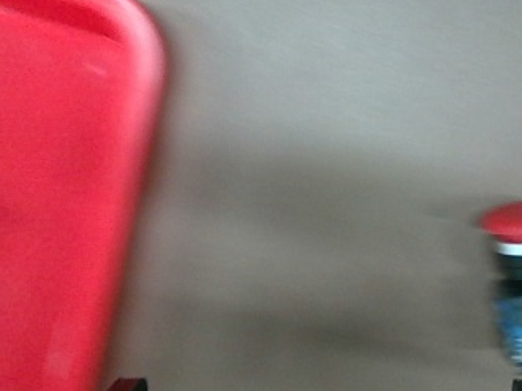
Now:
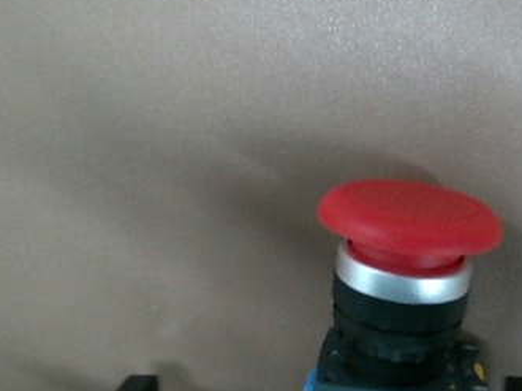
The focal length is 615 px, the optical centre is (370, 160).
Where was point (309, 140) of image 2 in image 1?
[460, 198]
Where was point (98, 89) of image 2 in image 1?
[357, 207]
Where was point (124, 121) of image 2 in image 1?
[373, 218]
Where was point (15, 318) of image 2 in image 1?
[345, 328]
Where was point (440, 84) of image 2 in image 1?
[510, 155]
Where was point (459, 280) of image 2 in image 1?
out of view
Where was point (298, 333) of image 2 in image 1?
[480, 288]
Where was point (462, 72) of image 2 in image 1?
[518, 146]
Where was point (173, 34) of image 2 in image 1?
[385, 171]
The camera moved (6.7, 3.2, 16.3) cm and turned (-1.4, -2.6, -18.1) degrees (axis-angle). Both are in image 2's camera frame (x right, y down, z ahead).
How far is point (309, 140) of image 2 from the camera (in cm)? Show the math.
Same point in image 1: (460, 198)
Lens distortion: small
With the camera's turn undone = (460, 198) rotated by (1.4, 2.6, 18.1) degrees = (474, 214)
Shift in x = 474 − 309 = 165 px
Pixels from centre = 474 − 370 = 104 px
Depth = (focal length × move right − pixels from centre × move ahead) ÷ shift = (615 × 6.7 − 104 × 16.3) ÷ 165 = (4120.5 − 1695.2) ÷ 165 = 2425.3 ÷ 165 = 14.7 cm
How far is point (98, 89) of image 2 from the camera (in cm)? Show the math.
Same point in image 1: (357, 207)
Lens distortion: small
With the camera's turn undone = (357, 207) rotated by (1.4, 2.6, 18.1) degrees = (373, 190)
Shift in x = 373 − 98 = 275 px
Pixels from centre = 373 − 370 = 3 px
Depth = (focal length × move right − pixels from centre × move ahead) ÷ shift = (615 × 6.7 − 3 × 16.3) ÷ 275 = (4120.5 − 48.9) ÷ 275 = 4071.6 ÷ 275 = 14.8 cm
